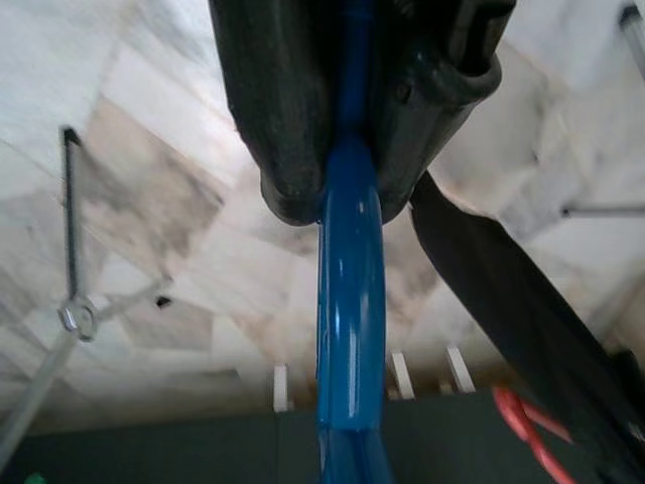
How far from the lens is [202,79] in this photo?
73.9 cm

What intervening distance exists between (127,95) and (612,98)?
3.163 feet

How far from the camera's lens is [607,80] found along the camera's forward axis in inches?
32.24

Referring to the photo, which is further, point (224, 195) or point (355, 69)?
point (224, 195)

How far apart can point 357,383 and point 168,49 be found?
2.580 ft

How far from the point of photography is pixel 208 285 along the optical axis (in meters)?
1.085

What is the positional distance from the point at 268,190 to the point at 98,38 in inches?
30.98

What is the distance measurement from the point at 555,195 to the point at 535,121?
0.221 metres

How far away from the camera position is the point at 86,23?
669 millimetres

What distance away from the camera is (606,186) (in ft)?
3.217

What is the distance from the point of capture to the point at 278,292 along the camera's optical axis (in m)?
1.126

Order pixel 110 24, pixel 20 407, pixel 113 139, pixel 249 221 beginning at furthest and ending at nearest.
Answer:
pixel 249 221, pixel 113 139, pixel 110 24, pixel 20 407

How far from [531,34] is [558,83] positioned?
0.403 feet

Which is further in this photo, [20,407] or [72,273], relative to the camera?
[72,273]

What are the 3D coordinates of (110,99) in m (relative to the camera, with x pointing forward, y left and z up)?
(0.750, 0.397, 0.275)

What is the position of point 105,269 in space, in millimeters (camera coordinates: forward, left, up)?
(1015, 549, -55)

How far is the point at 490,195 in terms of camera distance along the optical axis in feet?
3.164

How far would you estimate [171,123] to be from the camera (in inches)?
31.12

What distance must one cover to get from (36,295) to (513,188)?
1.230 metres

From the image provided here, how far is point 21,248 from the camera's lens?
3.115 ft

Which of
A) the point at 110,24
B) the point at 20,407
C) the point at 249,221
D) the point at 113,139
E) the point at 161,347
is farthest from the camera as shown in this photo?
the point at 161,347

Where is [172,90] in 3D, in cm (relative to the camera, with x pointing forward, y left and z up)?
(74.8, 28.0, 29.0)
